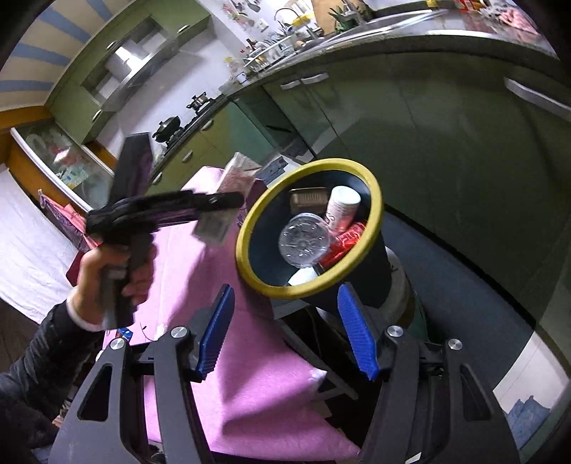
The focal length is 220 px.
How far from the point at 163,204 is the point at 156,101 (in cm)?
241.0

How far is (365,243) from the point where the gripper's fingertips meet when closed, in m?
0.13

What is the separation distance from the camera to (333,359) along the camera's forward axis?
2.442 feet

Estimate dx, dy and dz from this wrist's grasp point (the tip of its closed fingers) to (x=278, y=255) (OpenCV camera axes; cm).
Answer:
(-1.1, -0.2, 27.3)

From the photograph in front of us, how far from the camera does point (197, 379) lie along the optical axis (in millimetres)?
63

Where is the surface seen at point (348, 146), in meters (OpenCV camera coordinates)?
(0.258, -0.352, 0.798)

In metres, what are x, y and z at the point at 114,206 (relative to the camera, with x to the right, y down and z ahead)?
(-0.162, -0.028, 0.164)

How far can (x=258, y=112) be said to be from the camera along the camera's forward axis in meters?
1.39

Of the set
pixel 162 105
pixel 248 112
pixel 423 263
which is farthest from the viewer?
pixel 162 105

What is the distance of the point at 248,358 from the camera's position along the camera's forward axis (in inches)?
8.13

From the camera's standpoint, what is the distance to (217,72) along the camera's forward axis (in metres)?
1.81

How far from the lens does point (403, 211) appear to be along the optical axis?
81.8 cm

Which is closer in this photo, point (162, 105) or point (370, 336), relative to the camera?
point (370, 336)

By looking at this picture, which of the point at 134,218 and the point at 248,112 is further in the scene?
the point at 248,112

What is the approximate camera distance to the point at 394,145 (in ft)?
1.76

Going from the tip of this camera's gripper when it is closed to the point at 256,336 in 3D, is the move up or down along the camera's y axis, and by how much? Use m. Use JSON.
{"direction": "down", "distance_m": 0.082}

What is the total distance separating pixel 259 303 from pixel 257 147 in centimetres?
189.3

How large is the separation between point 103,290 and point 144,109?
243.9cm

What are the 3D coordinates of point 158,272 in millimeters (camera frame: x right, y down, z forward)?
(-261, 76, 404)

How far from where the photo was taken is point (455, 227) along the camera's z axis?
0.55 m

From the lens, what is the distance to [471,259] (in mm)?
549

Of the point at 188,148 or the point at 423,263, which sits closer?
the point at 423,263

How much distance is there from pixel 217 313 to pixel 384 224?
3.319ft

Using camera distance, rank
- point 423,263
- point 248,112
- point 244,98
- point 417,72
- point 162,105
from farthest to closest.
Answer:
point 162,105, point 248,112, point 244,98, point 423,263, point 417,72

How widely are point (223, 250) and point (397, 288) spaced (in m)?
0.35

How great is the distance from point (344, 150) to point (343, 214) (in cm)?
63.5

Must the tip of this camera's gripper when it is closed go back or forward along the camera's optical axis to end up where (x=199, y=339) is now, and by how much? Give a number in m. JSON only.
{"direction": "back", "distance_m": 0.055}
